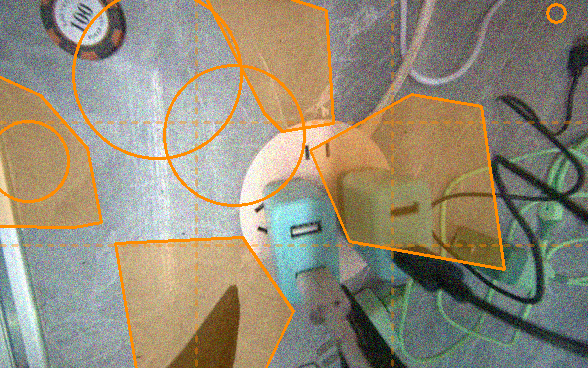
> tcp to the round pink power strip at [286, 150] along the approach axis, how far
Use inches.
1.9
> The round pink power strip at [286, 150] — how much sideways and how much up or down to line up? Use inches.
left by 0.1 / up by 2.0
